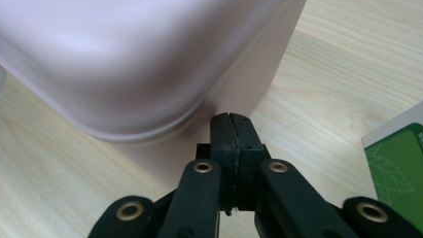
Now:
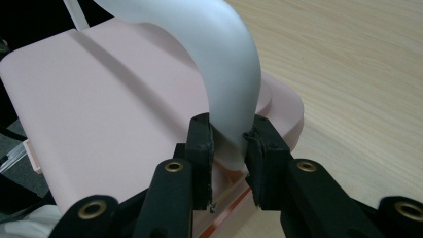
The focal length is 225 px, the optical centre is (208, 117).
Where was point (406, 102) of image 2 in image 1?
[371, 21]
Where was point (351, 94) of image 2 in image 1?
[318, 16]
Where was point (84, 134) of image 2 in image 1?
out of view
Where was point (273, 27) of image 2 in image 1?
out of view
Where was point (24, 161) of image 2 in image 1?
out of view
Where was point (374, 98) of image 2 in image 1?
[341, 19]
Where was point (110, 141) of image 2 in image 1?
out of view
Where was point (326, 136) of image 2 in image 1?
[300, 57]
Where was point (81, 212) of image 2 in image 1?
on the gripper
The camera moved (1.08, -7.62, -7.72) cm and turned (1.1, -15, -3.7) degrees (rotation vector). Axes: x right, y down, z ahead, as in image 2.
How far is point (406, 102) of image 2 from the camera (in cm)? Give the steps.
Same point in image 1: (371, 21)
Lens distortion: small
Without the rotation = (371, 21) rotated by (-1.1, 15, 3.7) degrees = (491, 15)
Parallax in y = 15 - 102 = -87 px
Pixels from centre = 15 - 117 = -102 px
Depth = (focal length * move down - pixels from centre * move ahead) / parallax = (225 * (-7.62) - (-102) * (-7.72)) / (-87) = (-1714.5 - 787.44) / (-87) = -2501.94 / (-87) = 28.8 cm
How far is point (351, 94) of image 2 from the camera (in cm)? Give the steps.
Same point in image 1: (318, 16)
Lens distortion: small
Without the rotation = (318, 16) rotated by (-1.1, 15, 3.7) degrees = (410, 13)
Parallax in y = 13 - 94 = -81 px
Pixels from centre = 13 - 117 = -104 px
Depth = (focal length * move down - pixels from centre * move ahead) / parallax = (225 * (-7.62) - (-104) * (-7.72)) / (-81) = (-1714.5 - 802.88) / (-81) = -2517.38 / (-81) = 31.1 cm
